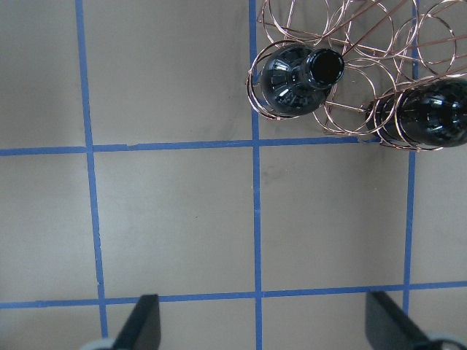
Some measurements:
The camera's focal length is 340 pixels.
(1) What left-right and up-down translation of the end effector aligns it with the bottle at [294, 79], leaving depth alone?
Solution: right 4.2cm; up 12.8cm
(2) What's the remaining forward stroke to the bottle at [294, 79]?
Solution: 16.7cm
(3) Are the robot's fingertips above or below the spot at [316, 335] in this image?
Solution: above
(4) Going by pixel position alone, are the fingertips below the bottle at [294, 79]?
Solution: yes
